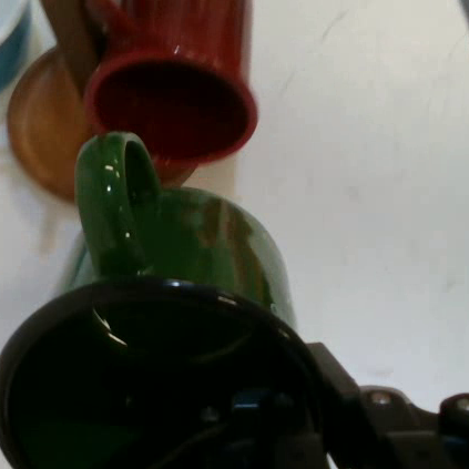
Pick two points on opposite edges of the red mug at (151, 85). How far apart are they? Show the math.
Real size: about 8.8 cm
Opposite edges: (88, 85), (247, 85)
Apparent size = 247 - 88 = 159 px
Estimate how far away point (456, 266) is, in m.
0.426
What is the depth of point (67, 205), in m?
0.484
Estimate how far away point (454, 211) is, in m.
0.440
